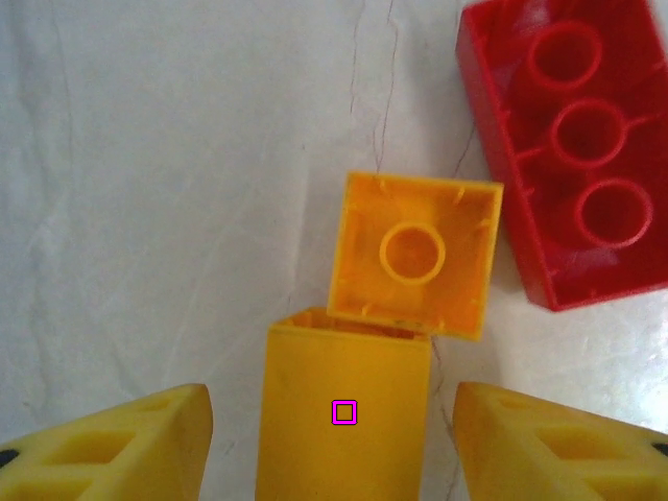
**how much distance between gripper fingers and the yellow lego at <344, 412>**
1.7cm

